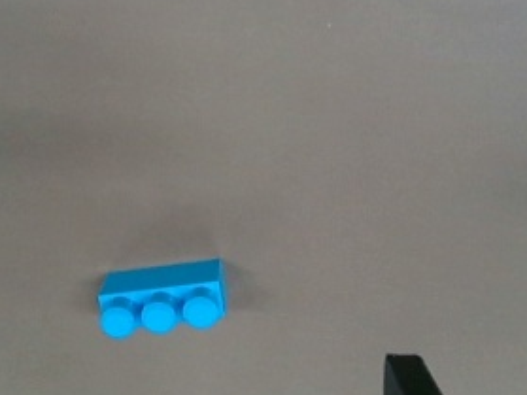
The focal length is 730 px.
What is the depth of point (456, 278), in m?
0.584
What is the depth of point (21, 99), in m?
0.557
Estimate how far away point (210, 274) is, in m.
0.568
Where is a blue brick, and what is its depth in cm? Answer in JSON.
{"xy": [146, 297], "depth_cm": 56.2}
